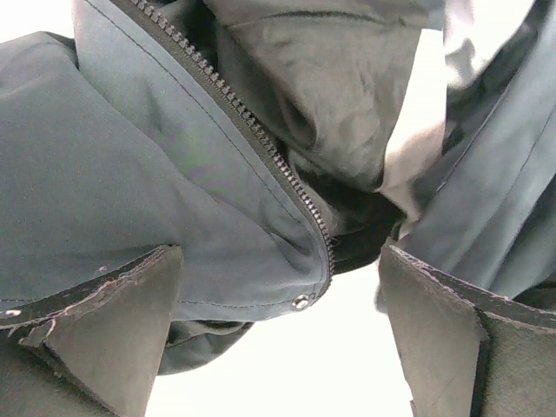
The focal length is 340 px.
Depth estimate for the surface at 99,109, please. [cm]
Roughly 13.5 centimeters.

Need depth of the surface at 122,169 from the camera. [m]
Roughly 0.139 meters.

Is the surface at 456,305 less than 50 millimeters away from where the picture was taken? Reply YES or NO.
NO.

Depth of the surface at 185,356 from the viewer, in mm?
Roughly 211 millimeters.

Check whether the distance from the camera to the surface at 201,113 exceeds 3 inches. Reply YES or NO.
YES.

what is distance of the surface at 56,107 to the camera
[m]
Roughly 0.131 meters.

